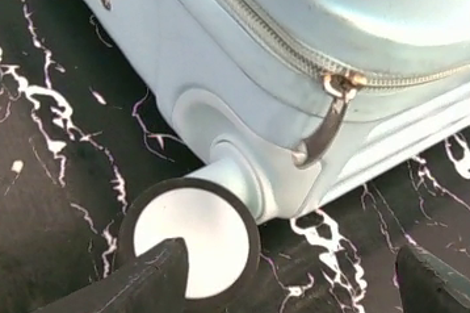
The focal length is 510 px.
After mirroring the image top-to-bottom, which would appear higher, the black-tyred caster wheel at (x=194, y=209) or the zip at (x=343, y=82)?
=> the black-tyred caster wheel
In image coordinates where x increases rightward, what sign, negative or positive, does the horizontal displacement from the black-tyred caster wheel to the zip at (x=343, y=82) have?
=> positive
